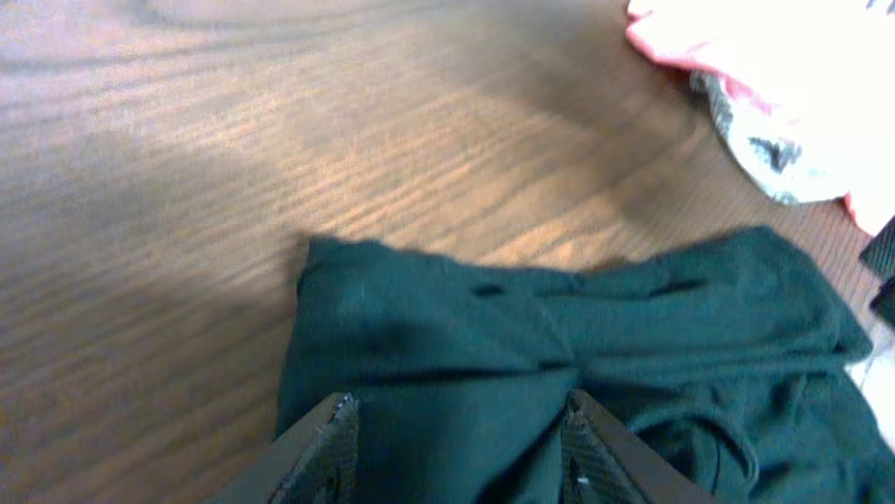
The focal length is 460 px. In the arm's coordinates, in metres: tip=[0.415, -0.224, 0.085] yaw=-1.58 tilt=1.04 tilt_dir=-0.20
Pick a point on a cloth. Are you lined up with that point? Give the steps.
Cloth: at (706, 338)
Going straight down, the gripper lands at: (379, 459)
Error right in the image: about 0.170 m
Error up in the image: about 0.067 m
Image right, in the arm's axes = (cos(yaw), sin(yaw)) = (cos(-1.58), sin(-1.58)) = (-0.009, -1.000)
Image up, in the arm's axes = (-sin(yaw), cos(yaw)) = (1.000, -0.009)
Move = error right * image right + error up * image up = 0.170 * (-0.009, -1.000) + 0.067 * (1.000, -0.009) = (0.065, -0.171) m
Goal = tip + move = (0.415, -0.224) + (0.065, -0.171) = (0.480, -0.395) m
Length of the move = sqrt(0.065^2 + (-0.171)^2) = 0.183 m
Lined up (within 0.02 m)? 0.183 >= 0.02, so no
